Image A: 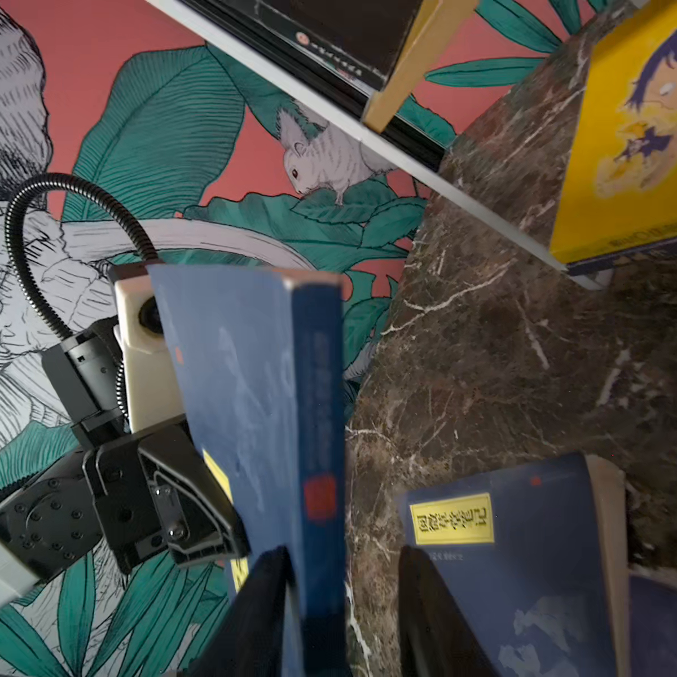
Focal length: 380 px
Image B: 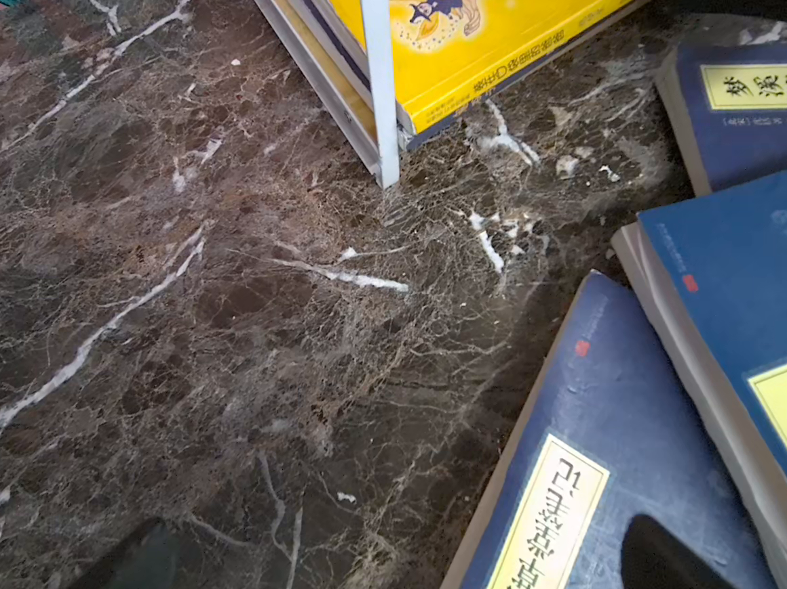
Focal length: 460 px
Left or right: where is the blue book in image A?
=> right
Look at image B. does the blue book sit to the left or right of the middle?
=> right
